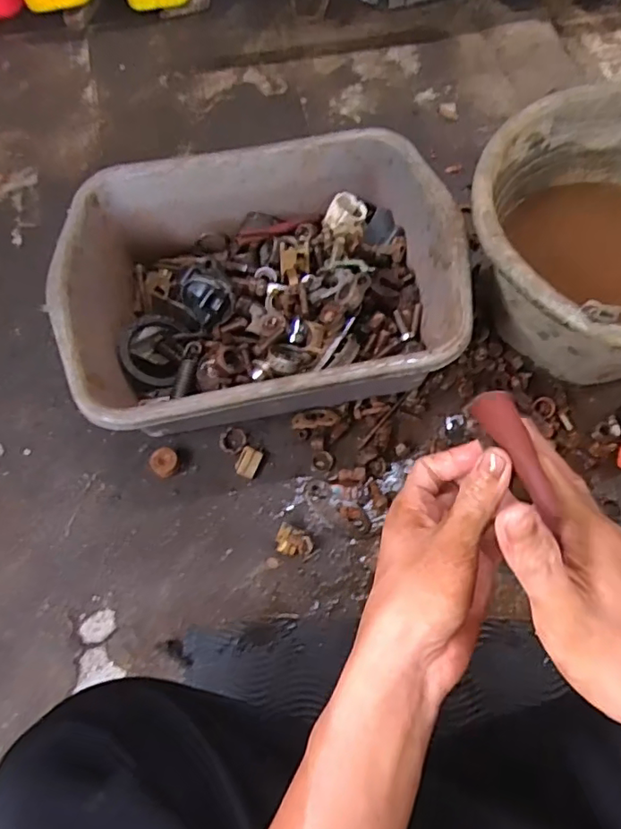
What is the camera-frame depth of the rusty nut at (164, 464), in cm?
53.2
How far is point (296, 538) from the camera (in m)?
0.50
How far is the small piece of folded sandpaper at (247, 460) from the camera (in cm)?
53.3
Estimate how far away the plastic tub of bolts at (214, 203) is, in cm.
53.1
